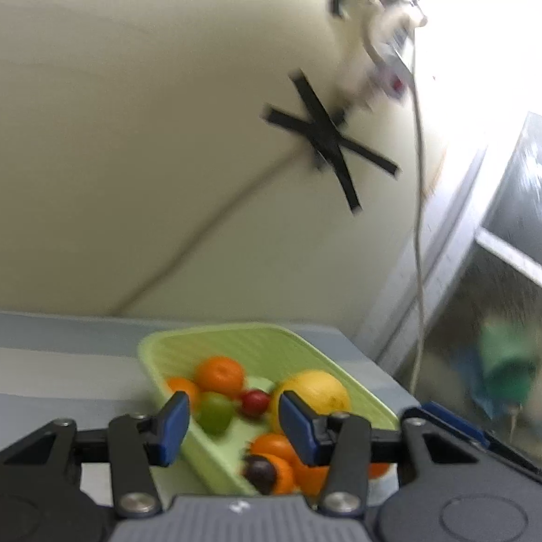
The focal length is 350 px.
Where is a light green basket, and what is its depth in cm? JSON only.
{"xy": [213, 332], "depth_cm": 30.1}
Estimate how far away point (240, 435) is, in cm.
27.1
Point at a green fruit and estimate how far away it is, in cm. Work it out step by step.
Position in the image: (215, 413)
Edge pixels: (199, 408), (230, 424)
Size in pixels = √((230 − 199)² + (424 − 408)²) = 35 px
Physical size ≈ 2.6 cm
Distance from the camera = focal length × physical size ÷ size in pixels = 350 × 2.6 ÷ 35 = 26.0 cm
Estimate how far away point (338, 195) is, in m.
0.423
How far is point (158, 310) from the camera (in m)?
0.402
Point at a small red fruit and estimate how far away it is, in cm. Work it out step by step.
Position in the image: (254, 402)
Edge pixels: (250, 419), (258, 389)
Size in pixels = √((258 − 250)² + (419 − 389)²) = 31 px
Physical size ≈ 2.7 cm
Distance from the camera = focal length × physical size ÷ size in pixels = 350 × 2.7 ÷ 31 = 30.5 cm
